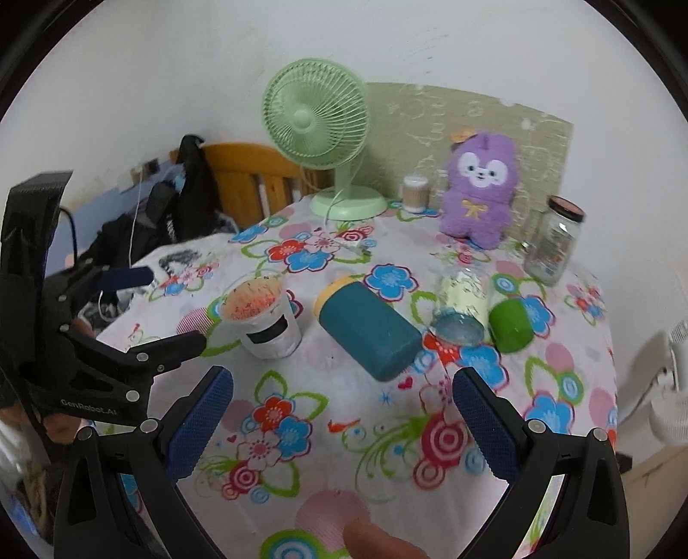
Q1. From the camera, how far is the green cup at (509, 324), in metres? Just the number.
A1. 0.25

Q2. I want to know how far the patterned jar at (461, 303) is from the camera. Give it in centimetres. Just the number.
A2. 25

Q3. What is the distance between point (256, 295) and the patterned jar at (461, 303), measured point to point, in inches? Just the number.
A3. 8

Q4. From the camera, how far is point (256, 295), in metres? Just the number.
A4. 0.27

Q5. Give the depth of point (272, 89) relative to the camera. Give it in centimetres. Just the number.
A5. 36

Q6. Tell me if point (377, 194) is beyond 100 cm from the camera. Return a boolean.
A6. false

